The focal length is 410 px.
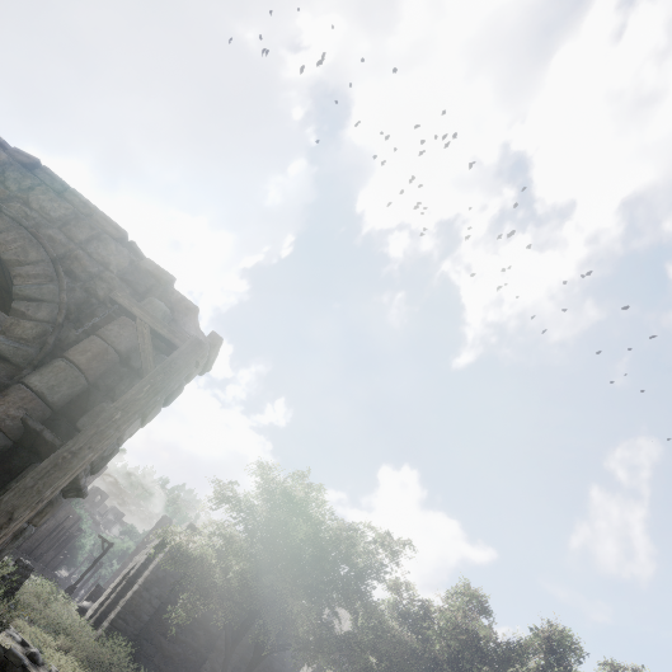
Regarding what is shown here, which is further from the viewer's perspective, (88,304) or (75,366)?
(88,304)

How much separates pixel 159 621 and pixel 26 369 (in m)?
18.1

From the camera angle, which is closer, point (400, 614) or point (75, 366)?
point (75, 366)

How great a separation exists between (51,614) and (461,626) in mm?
14203

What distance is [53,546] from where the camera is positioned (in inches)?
2363

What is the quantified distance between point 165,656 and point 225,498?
10154 mm

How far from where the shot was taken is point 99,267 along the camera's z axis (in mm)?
8156

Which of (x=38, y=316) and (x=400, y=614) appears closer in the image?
(x=38, y=316)

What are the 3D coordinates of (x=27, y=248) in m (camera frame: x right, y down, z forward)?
(-5.52, -1.55, 7.70)

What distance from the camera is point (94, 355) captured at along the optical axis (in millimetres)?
6965

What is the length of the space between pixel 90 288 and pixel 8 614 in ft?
25.6

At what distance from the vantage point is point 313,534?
1330 centimetres

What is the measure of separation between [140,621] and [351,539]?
36.0 feet

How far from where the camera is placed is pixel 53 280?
761 centimetres

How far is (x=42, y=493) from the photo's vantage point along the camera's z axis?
4.37 meters

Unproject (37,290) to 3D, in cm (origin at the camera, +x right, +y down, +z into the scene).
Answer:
(-516, -76, 739)

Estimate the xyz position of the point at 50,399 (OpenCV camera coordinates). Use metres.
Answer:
(-4.33, 0.99, 6.41)

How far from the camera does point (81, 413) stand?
6.73 m

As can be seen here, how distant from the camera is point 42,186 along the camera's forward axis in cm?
854

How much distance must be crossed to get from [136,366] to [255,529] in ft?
33.2

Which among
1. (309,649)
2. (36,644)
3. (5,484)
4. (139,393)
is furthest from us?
(309,649)

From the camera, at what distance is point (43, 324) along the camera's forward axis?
7145 mm

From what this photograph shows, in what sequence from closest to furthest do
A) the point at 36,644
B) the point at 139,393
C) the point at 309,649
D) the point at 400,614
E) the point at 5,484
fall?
the point at 139,393
the point at 5,484
the point at 36,644
the point at 309,649
the point at 400,614
